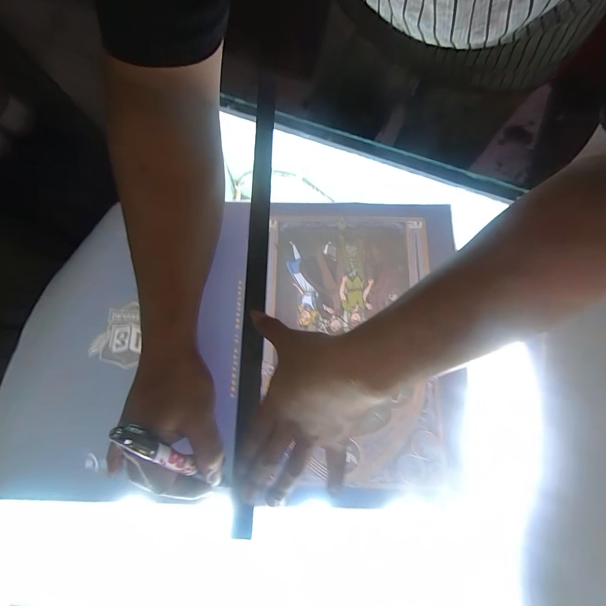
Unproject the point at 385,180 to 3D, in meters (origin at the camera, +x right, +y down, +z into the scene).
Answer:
(0.123, -0.182, 0.435)

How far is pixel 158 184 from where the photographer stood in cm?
23.0

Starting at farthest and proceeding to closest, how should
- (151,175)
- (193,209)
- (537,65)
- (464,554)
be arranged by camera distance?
(537,65) → (464,554) → (193,209) → (151,175)

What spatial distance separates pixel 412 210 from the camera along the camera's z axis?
35.0 centimetres

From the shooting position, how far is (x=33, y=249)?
773 millimetres

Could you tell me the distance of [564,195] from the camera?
7.10 inches

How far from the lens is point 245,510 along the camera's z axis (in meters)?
0.273

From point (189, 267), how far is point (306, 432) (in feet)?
0.573

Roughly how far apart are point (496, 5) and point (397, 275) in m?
0.214

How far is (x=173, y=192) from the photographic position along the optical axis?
0.238 metres

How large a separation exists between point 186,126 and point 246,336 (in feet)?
0.640

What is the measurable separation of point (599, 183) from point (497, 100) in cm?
34.5

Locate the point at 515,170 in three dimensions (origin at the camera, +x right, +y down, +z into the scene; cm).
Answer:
(88.3, -55.0, 121.2)

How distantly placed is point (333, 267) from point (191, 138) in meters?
0.180

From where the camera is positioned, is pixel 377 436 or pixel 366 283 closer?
pixel 377 436

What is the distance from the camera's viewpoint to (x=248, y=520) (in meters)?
0.271

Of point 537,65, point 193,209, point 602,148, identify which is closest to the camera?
point 602,148

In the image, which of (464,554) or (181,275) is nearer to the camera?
(181,275)

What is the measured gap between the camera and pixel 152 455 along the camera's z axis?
203mm

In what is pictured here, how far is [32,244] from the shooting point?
768mm

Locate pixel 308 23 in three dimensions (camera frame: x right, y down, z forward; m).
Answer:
(0.009, -0.487, 0.509)

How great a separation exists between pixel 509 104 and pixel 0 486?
2.522 ft

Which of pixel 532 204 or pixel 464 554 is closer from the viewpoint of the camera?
pixel 532 204
